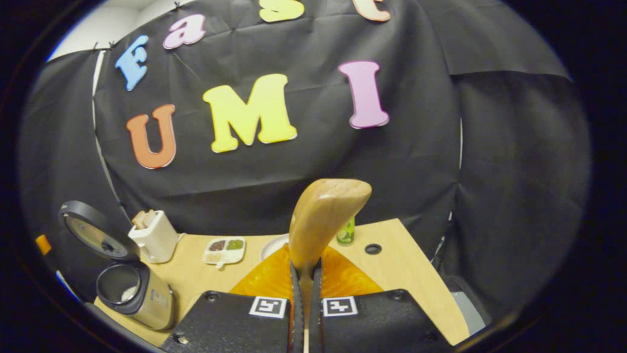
viewer distance to the surface at (155,92)	0.567 meters
extra depth of the surface at (460,124) over the surface at (382,32)	0.097 meters
real distance the surface at (460,124) to the surface at (226,133)	1.065 meters
the surface at (171,190) distance from lens	0.725 meters
nearer of the surface at (271,263) and the surface at (226,133)	the surface at (271,263)
the surface at (180,226) depth (from camera)	0.782 meters
